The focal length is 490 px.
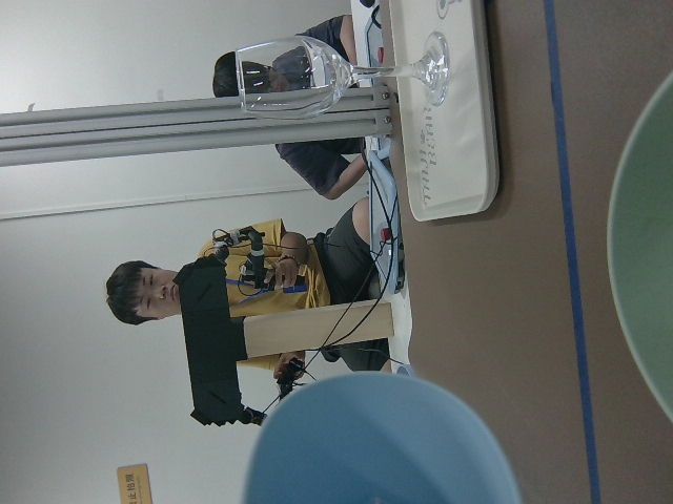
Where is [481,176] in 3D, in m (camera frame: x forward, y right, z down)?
(0.414, 0.122, -0.066)

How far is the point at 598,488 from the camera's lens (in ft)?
1.002

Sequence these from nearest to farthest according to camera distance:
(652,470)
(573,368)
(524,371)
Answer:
(652,470) < (573,368) < (524,371)

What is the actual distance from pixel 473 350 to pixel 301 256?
1265mm

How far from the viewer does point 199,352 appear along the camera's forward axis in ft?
4.085

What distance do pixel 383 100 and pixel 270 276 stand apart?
88.8 centimetres

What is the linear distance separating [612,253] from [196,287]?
1.162m

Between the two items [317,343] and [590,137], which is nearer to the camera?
[590,137]

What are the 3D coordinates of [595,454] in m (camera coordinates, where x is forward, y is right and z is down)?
(0.304, 0.162, 0.125)

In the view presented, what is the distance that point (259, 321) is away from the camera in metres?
1.279

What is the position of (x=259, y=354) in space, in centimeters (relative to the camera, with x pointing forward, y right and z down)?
(128.0, -20.3, 26.1)

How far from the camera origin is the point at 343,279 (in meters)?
1.606

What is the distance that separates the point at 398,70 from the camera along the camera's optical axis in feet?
1.575

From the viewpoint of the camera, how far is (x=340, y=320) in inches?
50.89

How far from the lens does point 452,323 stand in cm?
53.7

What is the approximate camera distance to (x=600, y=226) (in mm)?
275

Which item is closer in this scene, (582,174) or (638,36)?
(638,36)

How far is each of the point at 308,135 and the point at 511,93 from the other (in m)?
0.353

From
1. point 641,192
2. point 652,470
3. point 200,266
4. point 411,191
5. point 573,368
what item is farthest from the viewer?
point 200,266

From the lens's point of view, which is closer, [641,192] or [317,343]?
[641,192]

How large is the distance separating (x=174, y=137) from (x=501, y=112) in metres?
0.436

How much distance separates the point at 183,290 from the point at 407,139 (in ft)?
2.756

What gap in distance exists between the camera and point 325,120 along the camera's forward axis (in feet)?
2.155
